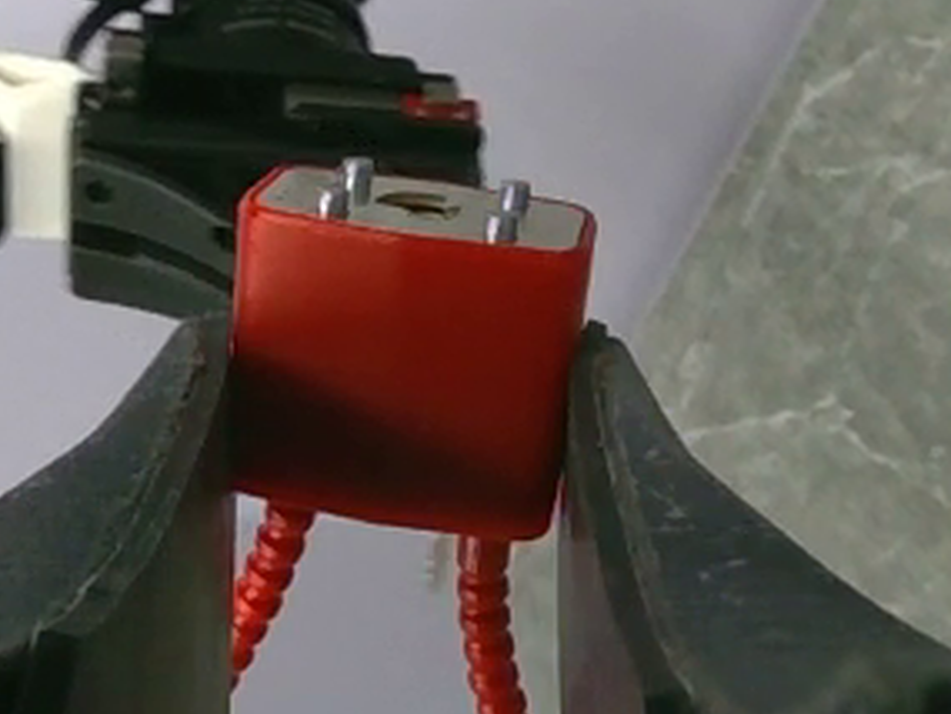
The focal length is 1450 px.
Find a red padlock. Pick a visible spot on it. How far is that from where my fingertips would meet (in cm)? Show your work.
Where the fingertips would meet: at (424, 365), depth ≈ 14.9 cm
Red padlock: at (402, 278), depth ≈ 13.2 cm
Ahead = object depth − fingertip depth = 13.2 − 14.9 = -1.7 cm
Right of the fingertips ≈ -0.1 cm
Down from the fingertips ≈ -1.0 cm
Distance = √(ahead² + right² + down²) = √((-1.7)² + (-0.1)² + (-1.0)²) = 2.0 cm
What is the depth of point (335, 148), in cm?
35.7
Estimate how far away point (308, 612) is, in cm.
104.1
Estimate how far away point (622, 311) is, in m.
1.049
